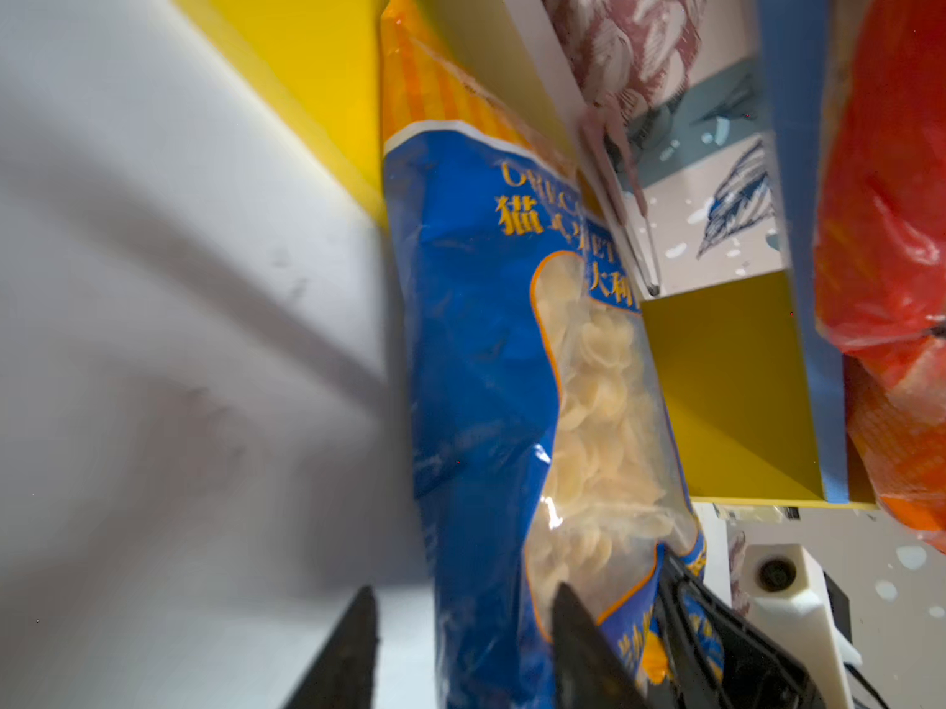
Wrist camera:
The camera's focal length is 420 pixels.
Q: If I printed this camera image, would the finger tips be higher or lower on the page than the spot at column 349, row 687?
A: Higher
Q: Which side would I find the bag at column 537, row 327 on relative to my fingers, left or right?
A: Right
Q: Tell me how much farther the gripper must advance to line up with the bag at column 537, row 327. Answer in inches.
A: 2.8 in
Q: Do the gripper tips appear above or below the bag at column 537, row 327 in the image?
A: Below
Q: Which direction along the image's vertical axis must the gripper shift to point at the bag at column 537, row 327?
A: Up
